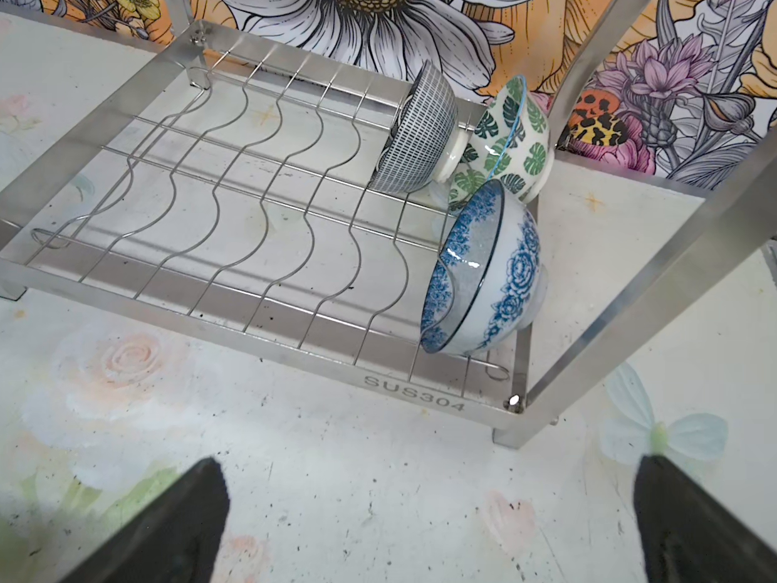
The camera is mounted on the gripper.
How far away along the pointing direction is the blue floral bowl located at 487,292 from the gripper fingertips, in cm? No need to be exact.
13 cm.
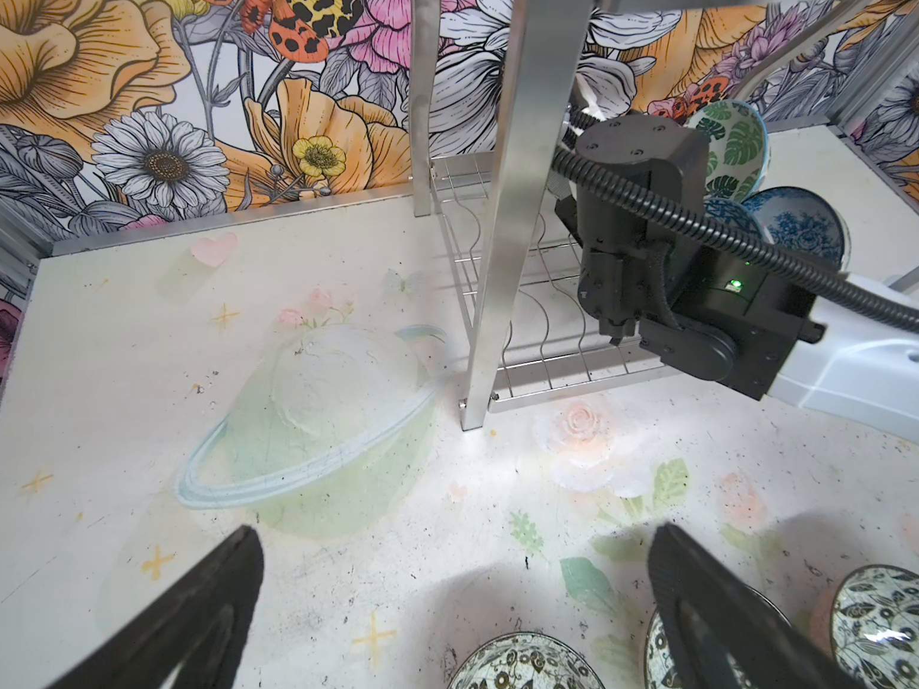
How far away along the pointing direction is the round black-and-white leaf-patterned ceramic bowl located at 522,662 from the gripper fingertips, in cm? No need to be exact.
9 cm.
